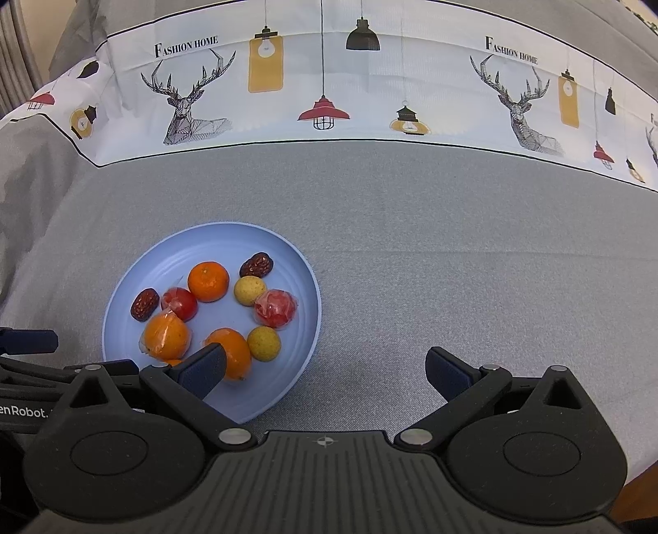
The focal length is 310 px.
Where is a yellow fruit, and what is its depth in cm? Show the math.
Location: (263, 340)
Endpoints: (257, 327), (271, 359)
Span in the image = sqrt((271 - 257)**2 + (359 - 327)**2) = 35 px
Real span ~ 2.7 cm
Depth = focal length * real span / span in the image = 310 * 2.7 / 35 = 23.9 cm
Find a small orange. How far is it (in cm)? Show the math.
Location: (209, 279)
Endpoints: (208, 261), (208, 302)
Span in the image = 302 - 261 = 41 px
Real span ~ 3.5 cm
Depth = focal length * real span / span in the image = 310 * 3.5 / 41 = 26.5 cm
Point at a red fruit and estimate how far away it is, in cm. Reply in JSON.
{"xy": [177, 299], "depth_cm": 23.6}
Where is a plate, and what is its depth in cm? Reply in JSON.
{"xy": [165, 265], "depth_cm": 27.9}
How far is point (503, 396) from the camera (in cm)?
7.4
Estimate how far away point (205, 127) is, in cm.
44.7
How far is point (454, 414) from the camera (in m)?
0.06
